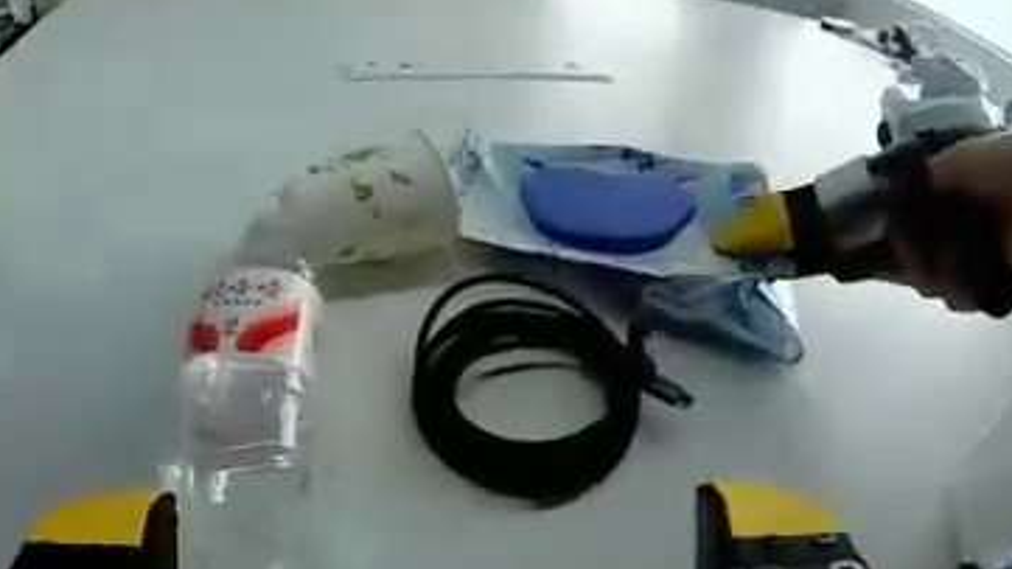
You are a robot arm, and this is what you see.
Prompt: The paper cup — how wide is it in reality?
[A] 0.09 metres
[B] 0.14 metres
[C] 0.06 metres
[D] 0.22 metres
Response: [C]

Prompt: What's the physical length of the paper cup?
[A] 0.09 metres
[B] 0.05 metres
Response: [A]

